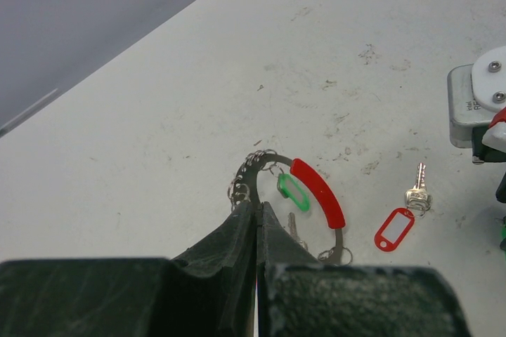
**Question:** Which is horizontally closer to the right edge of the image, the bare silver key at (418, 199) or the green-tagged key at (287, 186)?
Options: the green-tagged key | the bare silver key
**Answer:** the bare silver key

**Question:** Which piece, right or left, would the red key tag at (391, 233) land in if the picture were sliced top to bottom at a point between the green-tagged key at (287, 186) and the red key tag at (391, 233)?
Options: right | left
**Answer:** right

